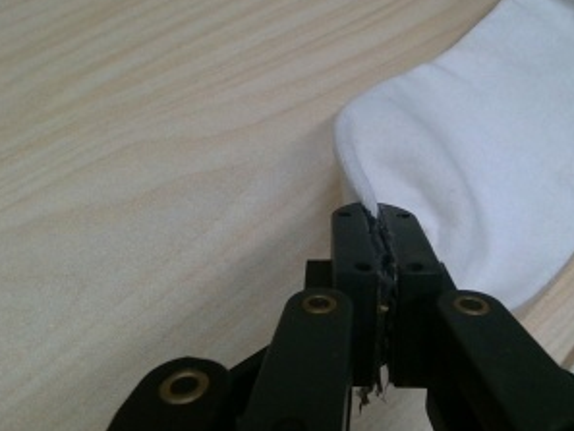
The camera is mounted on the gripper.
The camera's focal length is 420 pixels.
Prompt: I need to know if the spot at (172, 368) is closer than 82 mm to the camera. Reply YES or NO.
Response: YES

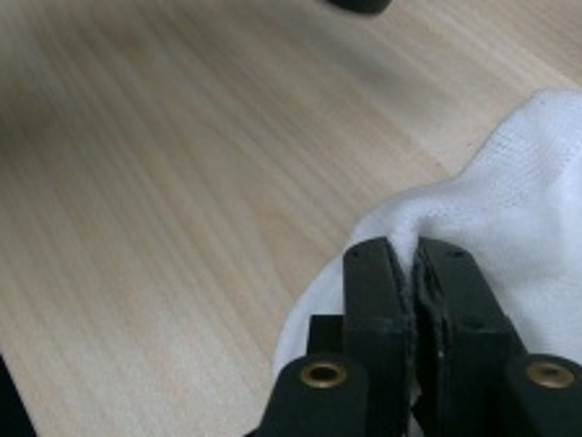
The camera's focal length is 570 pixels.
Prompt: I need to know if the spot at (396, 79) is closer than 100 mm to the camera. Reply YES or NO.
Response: NO

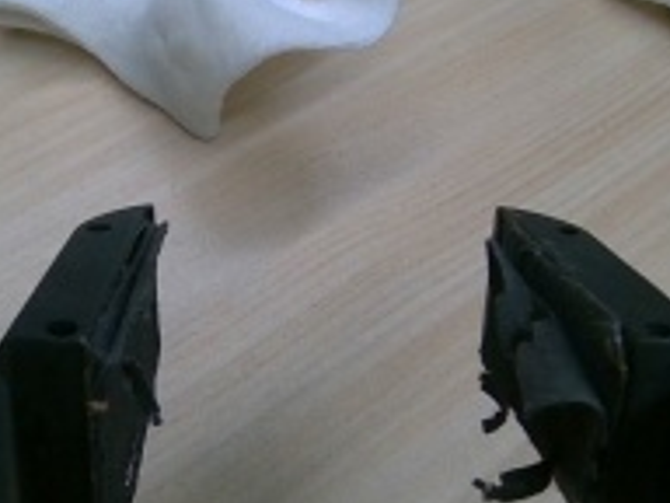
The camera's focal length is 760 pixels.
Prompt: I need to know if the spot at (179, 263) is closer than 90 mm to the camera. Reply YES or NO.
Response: NO

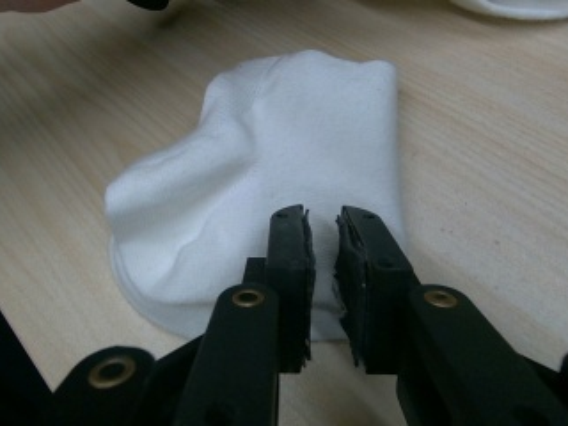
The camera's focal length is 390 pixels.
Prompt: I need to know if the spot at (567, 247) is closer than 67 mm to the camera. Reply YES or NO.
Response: NO

